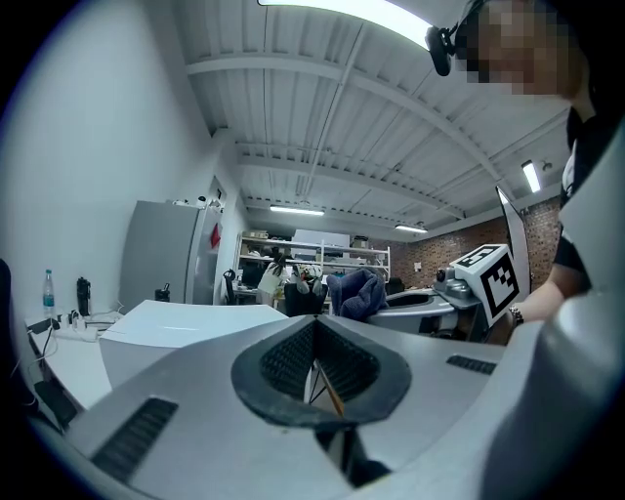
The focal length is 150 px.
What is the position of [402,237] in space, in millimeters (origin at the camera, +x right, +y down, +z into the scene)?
(2971, -250, 4495)

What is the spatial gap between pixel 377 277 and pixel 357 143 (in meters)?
2.244

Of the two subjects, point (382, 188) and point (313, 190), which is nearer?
point (382, 188)

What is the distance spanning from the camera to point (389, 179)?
2440 mm

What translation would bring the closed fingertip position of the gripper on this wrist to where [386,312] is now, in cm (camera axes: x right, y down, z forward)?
(7.2, 2.1, 3.5)

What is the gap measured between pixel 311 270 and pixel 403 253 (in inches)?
187.14

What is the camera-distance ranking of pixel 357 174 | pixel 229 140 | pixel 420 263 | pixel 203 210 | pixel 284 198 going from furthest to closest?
pixel 420 263 → pixel 284 198 → pixel 357 174 → pixel 229 140 → pixel 203 210

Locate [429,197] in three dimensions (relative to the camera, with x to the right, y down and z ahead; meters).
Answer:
(2.578, -1.063, 2.727)

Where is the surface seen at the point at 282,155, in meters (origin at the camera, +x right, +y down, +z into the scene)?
(-0.492, -1.427, 2.120)

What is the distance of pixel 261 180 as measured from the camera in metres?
2.796

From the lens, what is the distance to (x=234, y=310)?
443 mm

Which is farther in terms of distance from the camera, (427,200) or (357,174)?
(427,200)

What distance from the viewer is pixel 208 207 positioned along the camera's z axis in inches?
31.57

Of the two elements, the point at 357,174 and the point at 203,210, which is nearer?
the point at 203,210

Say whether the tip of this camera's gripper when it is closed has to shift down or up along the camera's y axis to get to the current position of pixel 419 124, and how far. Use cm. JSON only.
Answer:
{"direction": "up", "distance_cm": 152.7}

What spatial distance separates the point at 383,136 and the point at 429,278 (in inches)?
171.16

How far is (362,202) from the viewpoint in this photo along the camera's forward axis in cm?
342.5

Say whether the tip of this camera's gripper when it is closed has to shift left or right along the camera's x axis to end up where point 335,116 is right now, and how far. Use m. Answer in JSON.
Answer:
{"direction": "right", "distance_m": 0.249}

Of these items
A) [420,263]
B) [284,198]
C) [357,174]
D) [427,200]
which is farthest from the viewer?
[420,263]

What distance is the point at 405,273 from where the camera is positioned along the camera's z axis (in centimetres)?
476.8

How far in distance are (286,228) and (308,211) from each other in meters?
1.237

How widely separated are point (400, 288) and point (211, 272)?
12.215ft

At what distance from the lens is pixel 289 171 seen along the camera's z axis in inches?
86.81

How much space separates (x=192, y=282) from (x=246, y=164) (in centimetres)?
204.7

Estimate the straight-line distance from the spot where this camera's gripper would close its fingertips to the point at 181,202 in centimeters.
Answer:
128.5

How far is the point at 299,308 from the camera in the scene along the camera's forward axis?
1.587 m

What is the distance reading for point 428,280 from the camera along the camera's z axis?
391.2 cm
